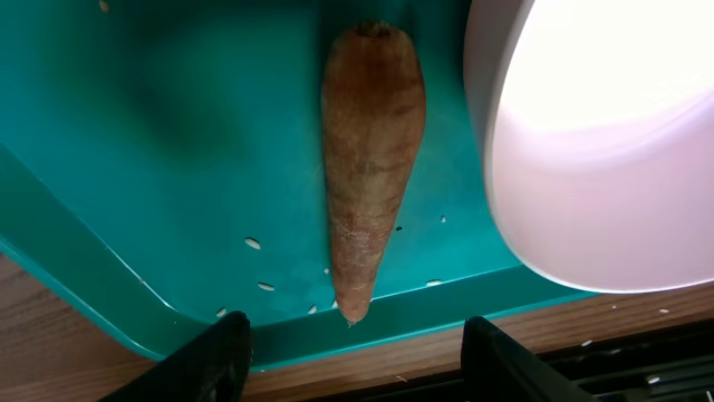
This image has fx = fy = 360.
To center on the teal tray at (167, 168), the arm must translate left.
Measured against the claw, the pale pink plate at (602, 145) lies right.
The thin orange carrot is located 4 centimetres from the end effector's fingertips.
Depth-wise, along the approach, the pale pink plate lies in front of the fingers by 4 centimetres.
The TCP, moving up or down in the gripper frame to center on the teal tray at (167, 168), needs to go 3 centimetres up.
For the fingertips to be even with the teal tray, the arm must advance 4 centimetres.
